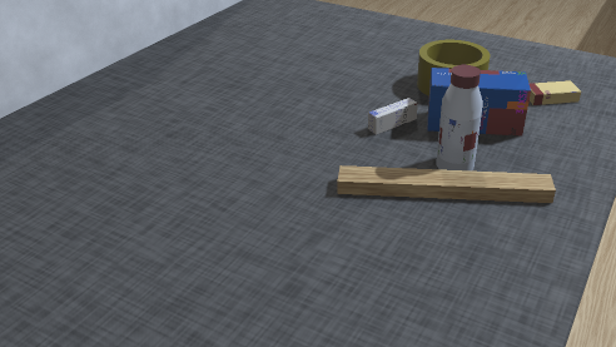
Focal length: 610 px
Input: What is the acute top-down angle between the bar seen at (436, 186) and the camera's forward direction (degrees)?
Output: ~80°
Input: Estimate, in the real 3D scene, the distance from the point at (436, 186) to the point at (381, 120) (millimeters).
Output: ~144 millimeters
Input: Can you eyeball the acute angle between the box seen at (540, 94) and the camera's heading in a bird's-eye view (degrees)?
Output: ~87°
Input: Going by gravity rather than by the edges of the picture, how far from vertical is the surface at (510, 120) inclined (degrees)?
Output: ~0°
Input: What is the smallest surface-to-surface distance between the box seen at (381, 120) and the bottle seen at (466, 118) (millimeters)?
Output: ~83 millimeters
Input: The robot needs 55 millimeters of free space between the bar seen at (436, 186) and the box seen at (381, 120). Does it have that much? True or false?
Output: true
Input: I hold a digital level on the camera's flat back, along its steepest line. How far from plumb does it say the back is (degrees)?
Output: ~34°
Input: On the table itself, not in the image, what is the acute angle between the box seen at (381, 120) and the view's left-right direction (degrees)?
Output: ~33°
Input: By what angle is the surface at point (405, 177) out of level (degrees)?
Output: ~1°
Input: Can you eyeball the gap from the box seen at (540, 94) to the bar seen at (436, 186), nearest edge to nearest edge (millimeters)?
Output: ~188 millimeters
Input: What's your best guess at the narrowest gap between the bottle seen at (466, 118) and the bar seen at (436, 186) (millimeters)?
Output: ~15 millimeters
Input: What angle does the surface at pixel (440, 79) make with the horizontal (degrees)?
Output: ~1°
